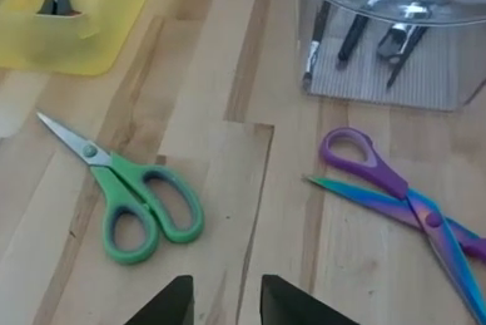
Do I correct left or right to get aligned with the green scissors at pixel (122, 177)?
left
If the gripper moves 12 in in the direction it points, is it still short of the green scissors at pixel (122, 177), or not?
no
